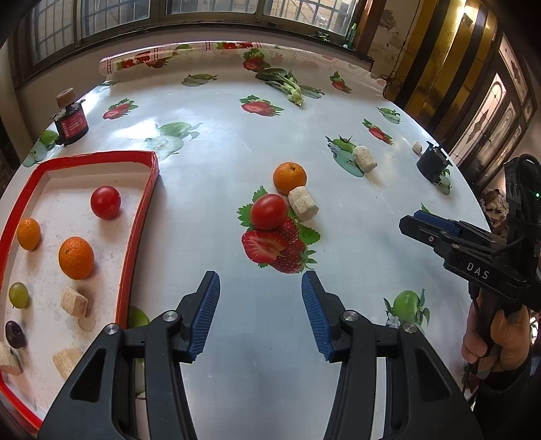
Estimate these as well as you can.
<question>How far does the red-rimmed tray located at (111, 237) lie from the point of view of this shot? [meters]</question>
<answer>0.158 meters</answer>
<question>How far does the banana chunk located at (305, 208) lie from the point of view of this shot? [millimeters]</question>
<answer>190 millimeters</answer>
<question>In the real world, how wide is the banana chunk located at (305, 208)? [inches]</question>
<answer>0.9 inches</answer>
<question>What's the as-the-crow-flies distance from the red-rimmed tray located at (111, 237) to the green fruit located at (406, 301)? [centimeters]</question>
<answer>30.5 centimeters</answer>
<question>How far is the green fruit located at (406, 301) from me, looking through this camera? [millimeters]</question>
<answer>172 millimeters</answer>
